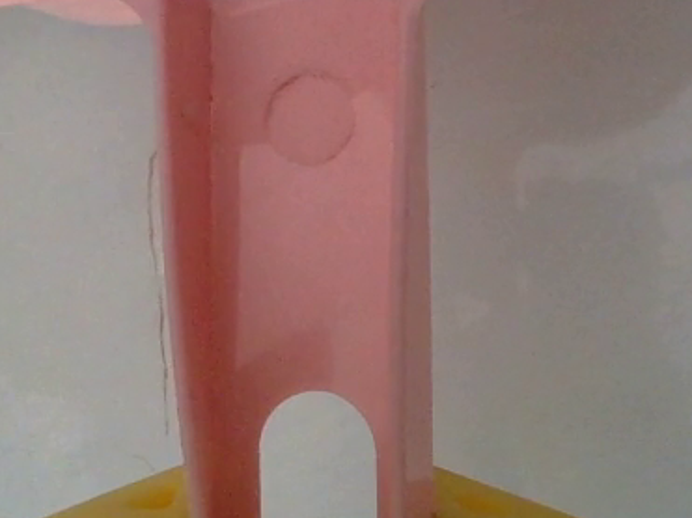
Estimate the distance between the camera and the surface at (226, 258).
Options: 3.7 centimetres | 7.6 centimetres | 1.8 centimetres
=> 7.6 centimetres
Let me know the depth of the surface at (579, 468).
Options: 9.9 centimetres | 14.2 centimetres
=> 14.2 centimetres
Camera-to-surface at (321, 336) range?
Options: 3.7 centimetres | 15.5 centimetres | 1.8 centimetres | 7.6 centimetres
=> 7.6 centimetres
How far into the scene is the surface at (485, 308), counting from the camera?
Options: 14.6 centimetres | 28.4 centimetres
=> 14.6 centimetres
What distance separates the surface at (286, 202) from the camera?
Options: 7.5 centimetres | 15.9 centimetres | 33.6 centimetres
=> 7.5 centimetres
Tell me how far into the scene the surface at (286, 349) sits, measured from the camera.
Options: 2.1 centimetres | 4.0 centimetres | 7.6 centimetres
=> 7.6 centimetres
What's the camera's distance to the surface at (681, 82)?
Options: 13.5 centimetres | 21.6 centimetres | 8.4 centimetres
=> 13.5 centimetres
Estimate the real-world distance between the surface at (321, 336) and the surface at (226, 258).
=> 1.3 centimetres
